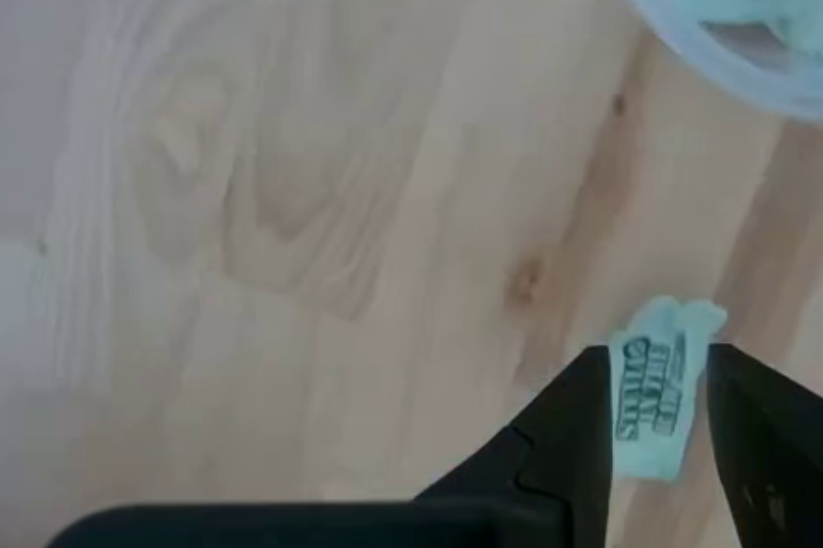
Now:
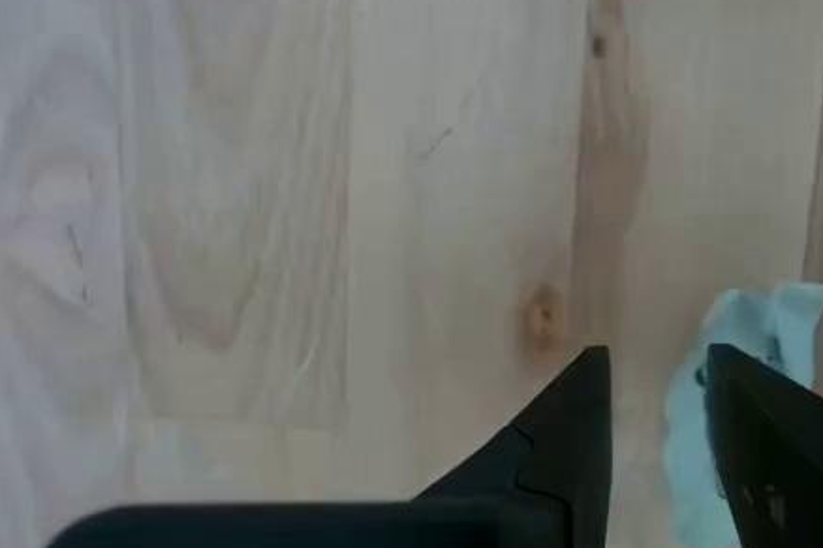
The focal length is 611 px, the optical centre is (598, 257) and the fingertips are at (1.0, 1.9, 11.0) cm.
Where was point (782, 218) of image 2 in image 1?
[710, 255]
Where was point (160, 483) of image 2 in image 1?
[214, 330]
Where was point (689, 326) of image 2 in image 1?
[625, 312]
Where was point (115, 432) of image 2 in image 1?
[191, 276]
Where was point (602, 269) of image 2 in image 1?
[578, 259]
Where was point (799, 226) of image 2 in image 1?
[719, 264]
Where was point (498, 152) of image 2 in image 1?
[530, 158]
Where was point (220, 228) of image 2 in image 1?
[313, 155]
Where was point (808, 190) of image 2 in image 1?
[733, 240]
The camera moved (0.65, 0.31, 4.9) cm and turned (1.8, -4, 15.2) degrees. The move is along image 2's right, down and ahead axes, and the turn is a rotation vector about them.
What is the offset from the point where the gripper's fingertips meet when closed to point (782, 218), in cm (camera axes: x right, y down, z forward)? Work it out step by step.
Match in image 1: (710, 255)
Lens distortion: small, but there's too little parallax to triangulate reliably
Depth ≈ 12.1 cm
Right of the camera = (x − centre x) × depth ÷ focal length = (782 − 598) × 12.1 ÷ 611 = 3.6 cm
Down from the camera = (y − centre y) × depth ÷ focal length = (218 − 257) × 12.1 ÷ 611 = -0.8 cm
Offset = (right, down, depth) − fingertips = (3.6, -0.8, 12.1) − (1.0, 1.9, 11.0) = (2.6, -2.7, 1.1) cm
Is that point where the fingertips would close? no
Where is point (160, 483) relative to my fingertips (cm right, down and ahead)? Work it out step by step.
Match in image 1: (214, 330)
Lens distortion: small
With the camera's turn undone = (214, 330) rotated by (-1.8, 4, -15.2) degrees = (302, 436)
Shift in x = 302 − 160 = 142 px
Pixels from centre = 302 − 598 = -296 px
Depth = (focal length × move right − pixels from centre × move ahead) ÷ shift = (611 × 0.65 − (-296) × 4.9) ÷ 142 = (397.15 − (-1450.4)) ÷ 142 = 1847.55 ÷ 142 = 13.0 cm
Right of the camera ≈ -9.5 cm
Down from the camera ≈ 4.9 cm
Offset = (right, down, depth) − fingertips = (-9.5, 4.9, 13.0) − (1.0, 1.9, 11.0) = (-10.5, 3.0, 2.0) cm
Is that point where the fingertips would close? no
